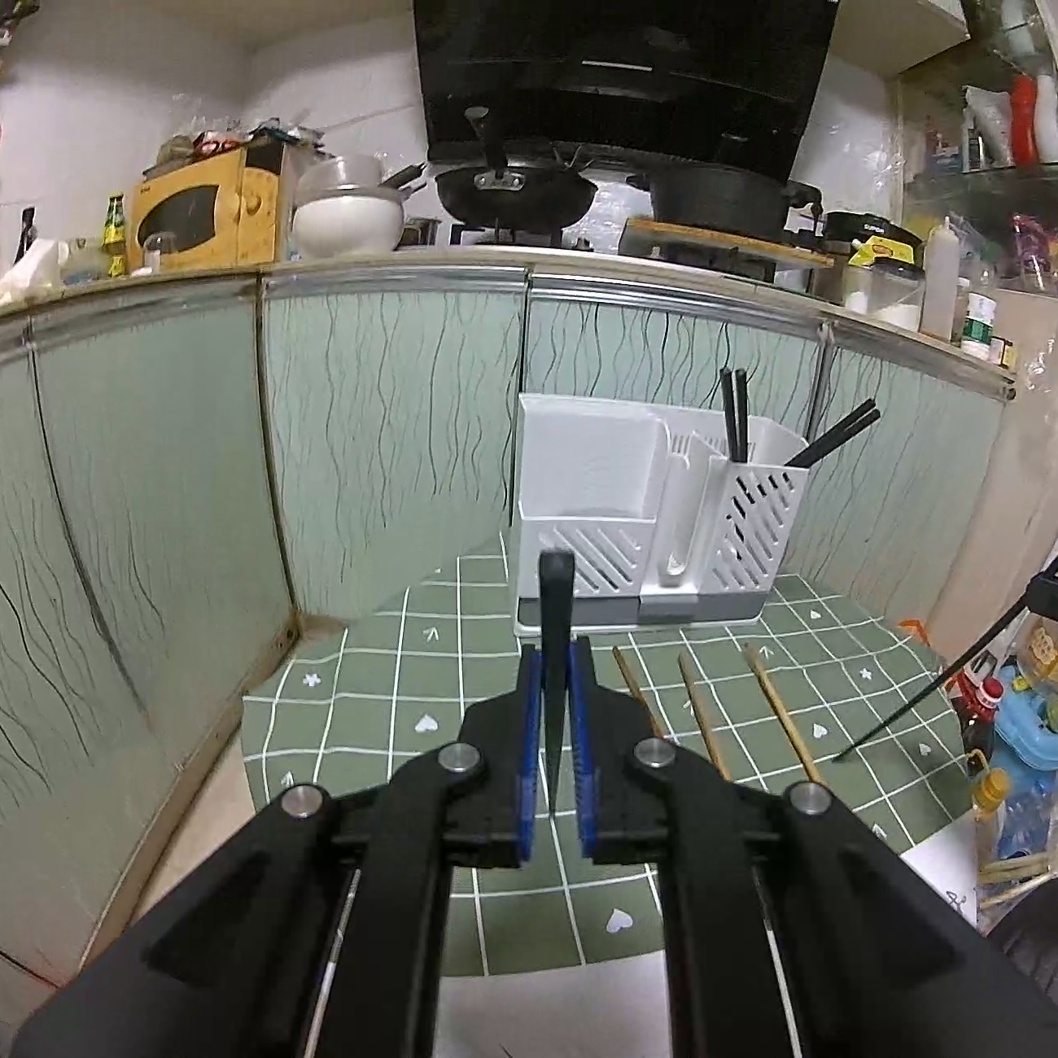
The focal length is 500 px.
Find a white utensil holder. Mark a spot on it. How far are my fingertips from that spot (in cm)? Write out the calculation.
Where the fingertips would meet: pixel (548, 669), depth ~ 13.1 cm
White utensil holder: pixel (679, 534), depth ~ 39.6 cm
Forward = object depth - fingertip depth = 39.6 - 13.1 = 26.5 cm
Right of the fingertips ~ 10.5 cm
Down from the fingertips ~ -3.8 cm
Straight-line distance = sqrt(forward**2 + right**2 + down**2) = sqrt(26.5**2 + 10.5**2 + (-3.8)**2) = 28.8 cm
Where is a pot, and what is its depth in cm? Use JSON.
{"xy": [539, 200], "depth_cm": 76.3}
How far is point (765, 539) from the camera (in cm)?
40.6
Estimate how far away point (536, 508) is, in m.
0.384
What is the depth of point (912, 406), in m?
0.642
